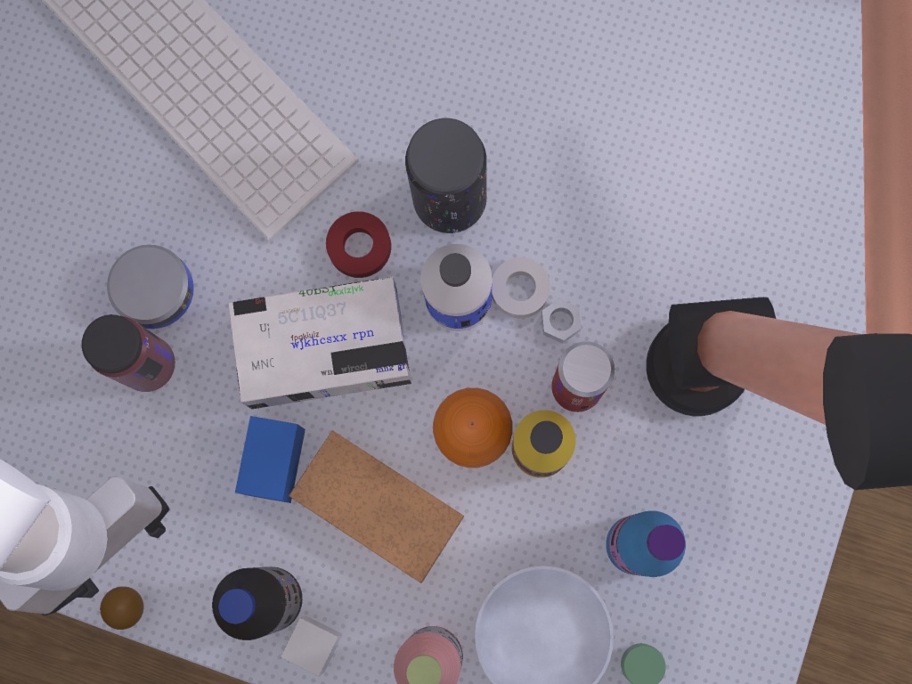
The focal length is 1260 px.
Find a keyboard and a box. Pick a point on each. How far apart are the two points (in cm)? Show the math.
Keyboard: pixel (215, 102), depth: about 135.9 cm
Box: pixel (319, 343), depth: about 126.6 cm
Gap across the image: about 28.7 cm
Depth gap = 135.9 - 126.6 = 9.3 cm
Distance = sqrt(gap across the image^2 + depth gap^2) = sqrt(28.7^2 + 9.3^2) = 30.2 cm
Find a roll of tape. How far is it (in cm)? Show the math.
Pixel: (525, 270)
Opposite edges: (521, 257), (521, 317)
Apparent size = 317 - 257 = 60 px
True size: about 6.3 cm
Depth = focal length * true size / apparent size = 1260 * 6.3 / 60 = 132.3 cm
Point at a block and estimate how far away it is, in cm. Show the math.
Pixel: (270, 459)
Opposite edges: (262, 498), (278, 420)
Apparent size = sqrt((278 - 262)^2 + (498 - 420)^2) = 80 px
True size: about 7.8 cm
Depth = focal length * true size / apparent size = 1260 * 7.8 / 80 = 122.8 cm
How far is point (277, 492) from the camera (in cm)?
124.9
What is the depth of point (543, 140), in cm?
136.0
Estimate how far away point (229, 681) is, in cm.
201.4
